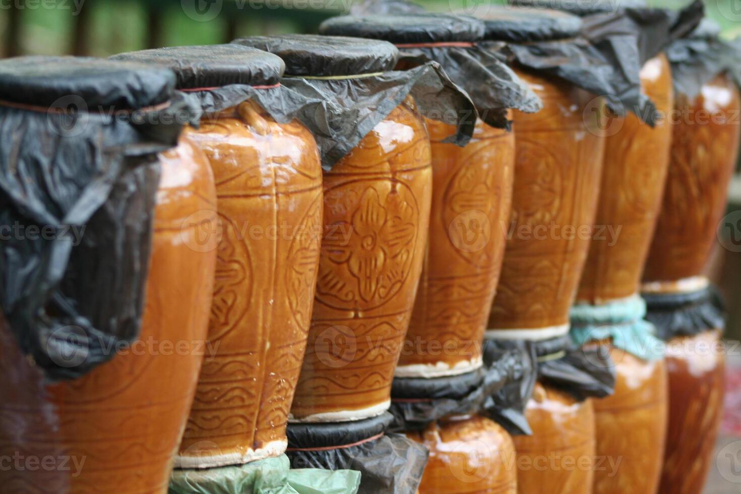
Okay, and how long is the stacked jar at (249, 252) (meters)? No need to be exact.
0.4
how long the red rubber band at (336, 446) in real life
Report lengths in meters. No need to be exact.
0.1
